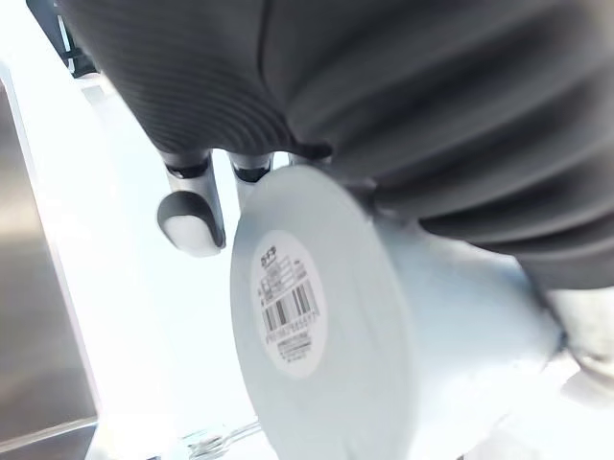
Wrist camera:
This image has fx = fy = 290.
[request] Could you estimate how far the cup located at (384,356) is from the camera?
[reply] ~6.9 cm
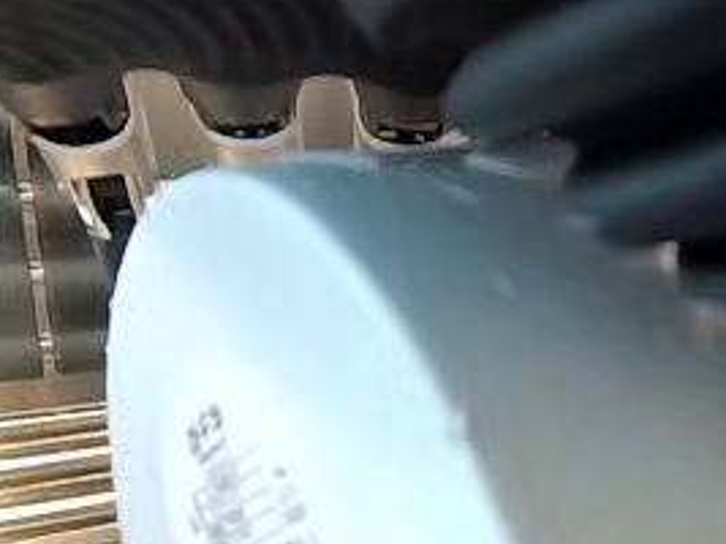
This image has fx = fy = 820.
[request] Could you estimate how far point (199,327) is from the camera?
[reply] ~7.5 cm
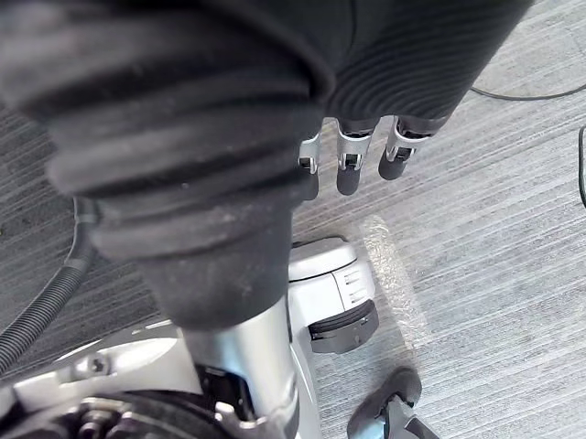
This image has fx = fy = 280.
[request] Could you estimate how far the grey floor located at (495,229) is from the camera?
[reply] ~60.7 cm
